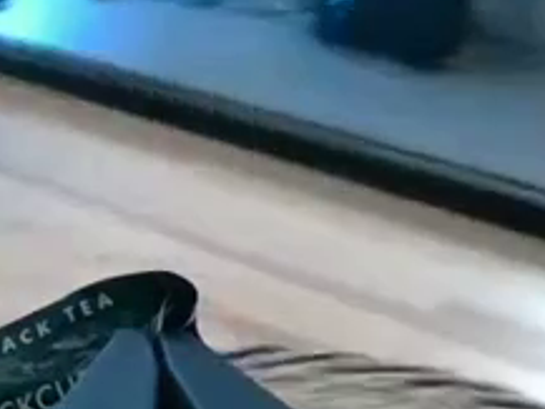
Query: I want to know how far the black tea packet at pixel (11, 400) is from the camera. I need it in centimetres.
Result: 11.0
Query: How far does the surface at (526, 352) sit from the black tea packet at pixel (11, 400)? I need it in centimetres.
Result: 27.9
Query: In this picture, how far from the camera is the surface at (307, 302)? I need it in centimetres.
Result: 36.0
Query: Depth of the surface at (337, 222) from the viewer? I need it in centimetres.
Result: 42.0
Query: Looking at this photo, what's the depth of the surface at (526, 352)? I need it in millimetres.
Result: 353
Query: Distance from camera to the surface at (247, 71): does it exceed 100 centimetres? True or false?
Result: true
